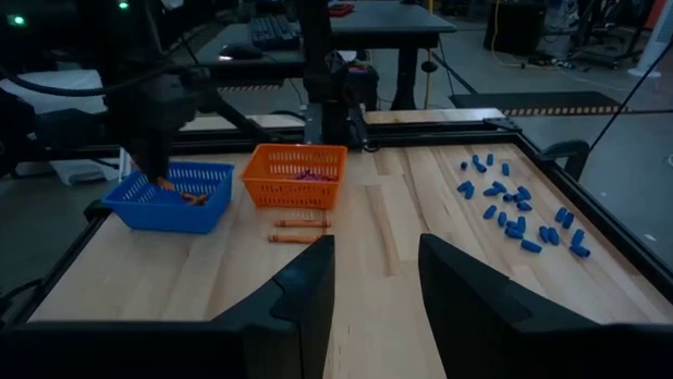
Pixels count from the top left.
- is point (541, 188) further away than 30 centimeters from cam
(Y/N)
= Y
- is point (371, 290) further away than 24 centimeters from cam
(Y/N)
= Y
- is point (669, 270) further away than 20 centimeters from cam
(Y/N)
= Y
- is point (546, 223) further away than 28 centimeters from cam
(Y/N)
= Y
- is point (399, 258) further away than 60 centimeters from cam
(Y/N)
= N
